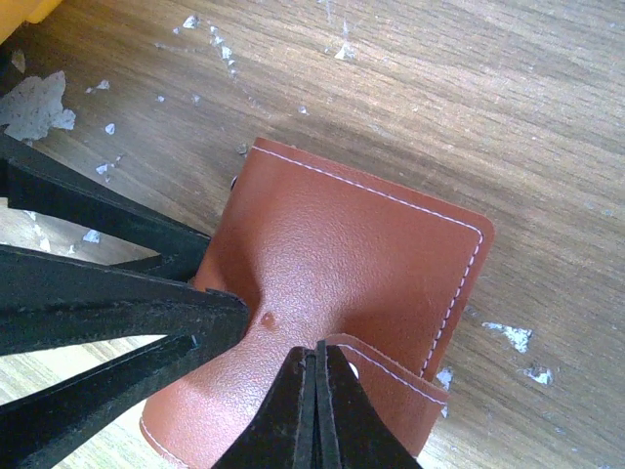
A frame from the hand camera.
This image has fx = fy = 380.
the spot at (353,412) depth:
0.062 meters.
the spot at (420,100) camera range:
0.117 meters.
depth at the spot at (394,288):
0.101 meters.
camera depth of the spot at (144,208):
0.116 meters.
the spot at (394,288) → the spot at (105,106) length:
0.131 meters.
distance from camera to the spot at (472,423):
0.111 meters.
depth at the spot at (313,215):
0.108 meters.
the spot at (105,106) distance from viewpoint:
0.149 meters.
